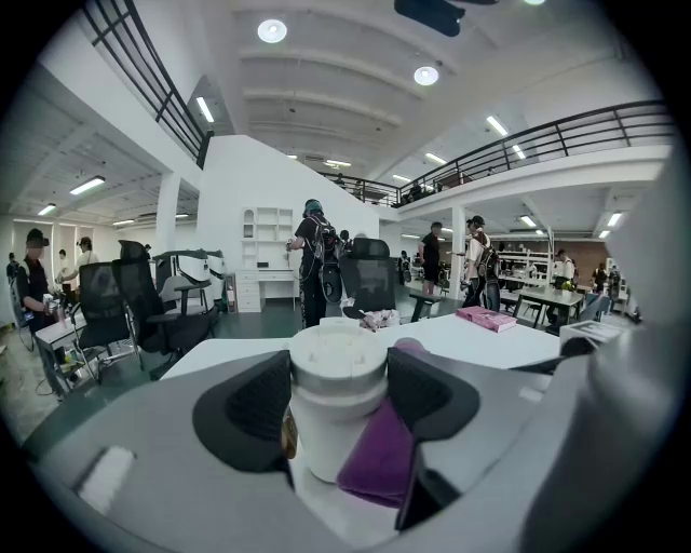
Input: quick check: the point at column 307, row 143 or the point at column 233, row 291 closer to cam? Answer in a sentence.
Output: For the point at column 307, row 143 versus the point at column 233, row 291, closer to the camera is the point at column 233, row 291.
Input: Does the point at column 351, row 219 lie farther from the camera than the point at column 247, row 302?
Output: yes
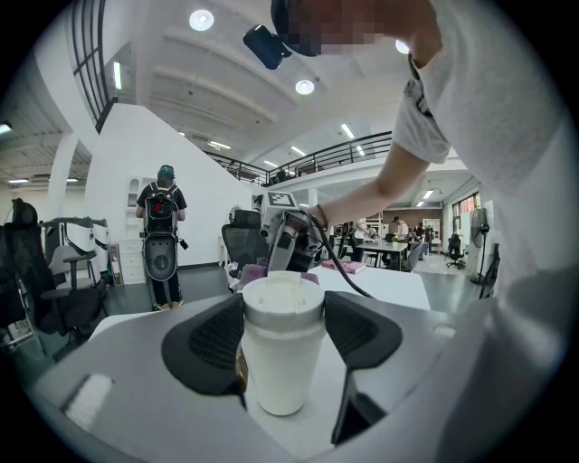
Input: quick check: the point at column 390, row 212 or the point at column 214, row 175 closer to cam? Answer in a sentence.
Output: For the point at column 390, row 212 versus the point at column 214, row 175, closer to the camera is the point at column 214, row 175.
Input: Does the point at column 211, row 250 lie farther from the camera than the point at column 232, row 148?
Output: no
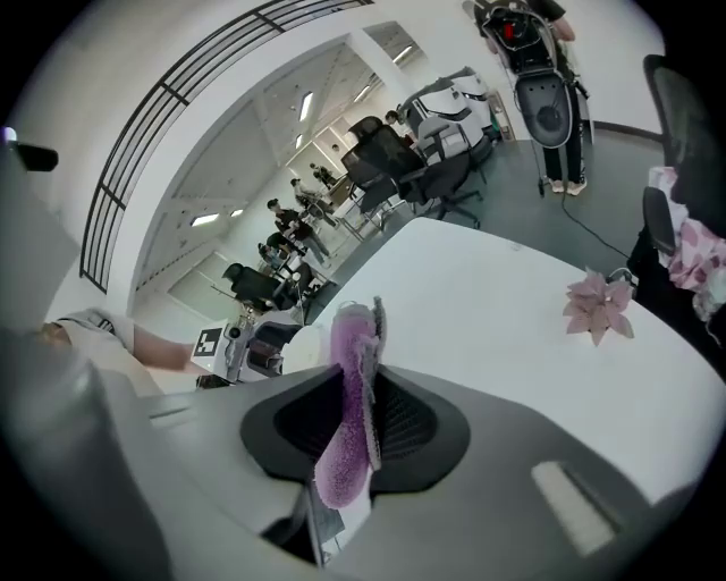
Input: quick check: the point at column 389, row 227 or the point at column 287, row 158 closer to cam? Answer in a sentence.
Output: For the point at column 389, row 227 versus the point at column 287, row 158, closer to the camera is the point at column 389, row 227.
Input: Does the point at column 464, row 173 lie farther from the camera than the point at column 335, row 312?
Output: yes
